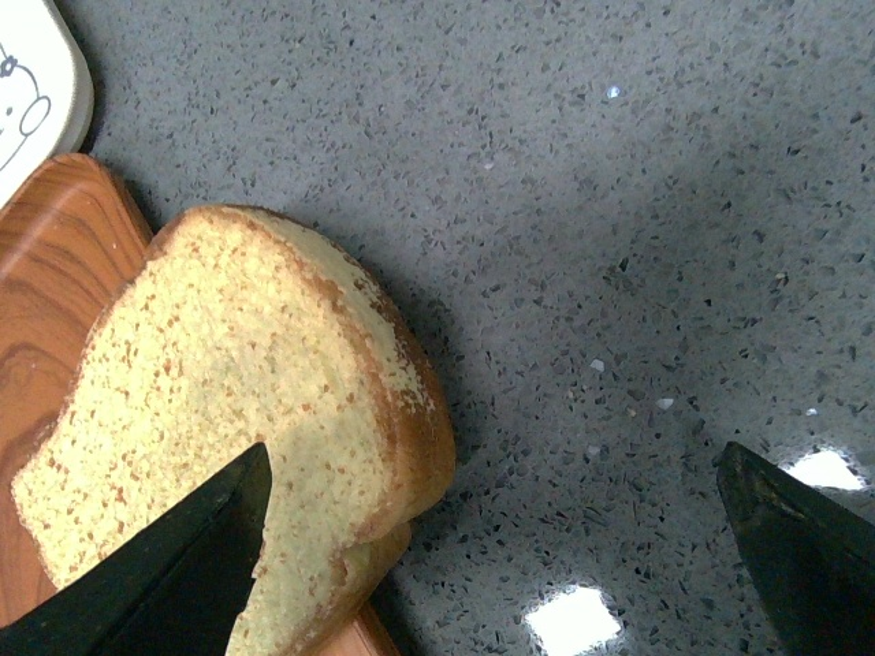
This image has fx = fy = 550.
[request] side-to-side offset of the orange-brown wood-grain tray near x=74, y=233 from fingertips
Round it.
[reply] Left 15 cm
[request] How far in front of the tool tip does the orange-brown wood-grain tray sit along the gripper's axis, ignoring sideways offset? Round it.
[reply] Approx. 12 cm
